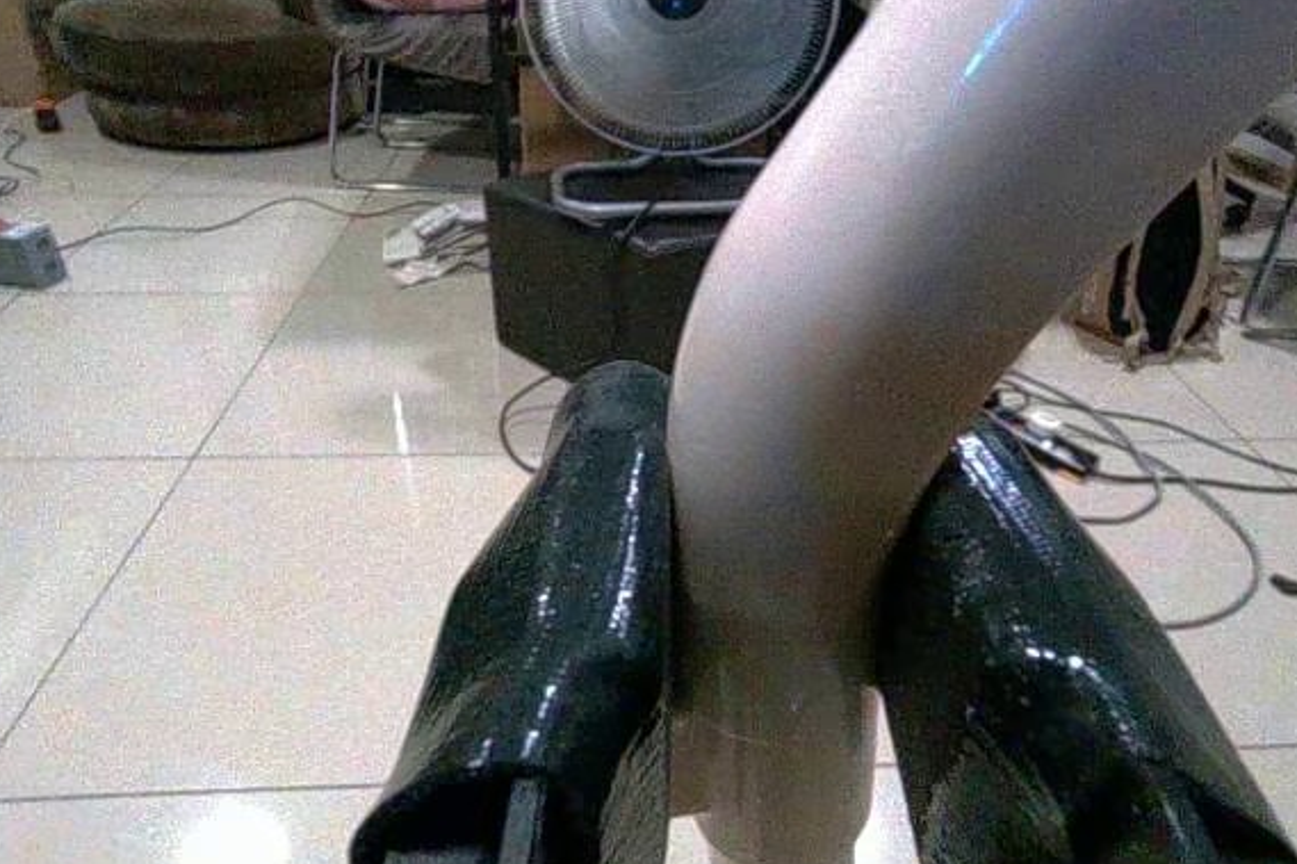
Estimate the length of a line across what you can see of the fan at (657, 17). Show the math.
Actual span ≈ 42.4 cm
Edges: (523, 24), (837, 10)
Span in pixels = sqrt((837 - 523)^2 + (24 - 10)^2) = 314 px
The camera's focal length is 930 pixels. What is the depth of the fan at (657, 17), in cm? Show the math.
Depth = focal length * actual span / span in pixels = 930 * 42.4 / 314 = 125.6 cm
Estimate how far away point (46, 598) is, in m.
1.048
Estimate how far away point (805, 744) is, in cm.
8.0
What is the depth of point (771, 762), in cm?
8.2
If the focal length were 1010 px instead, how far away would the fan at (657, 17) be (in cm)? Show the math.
Depth = focal length * actual span / span in pixels = 1010 * 42.4 / 314 = 136.4 cm
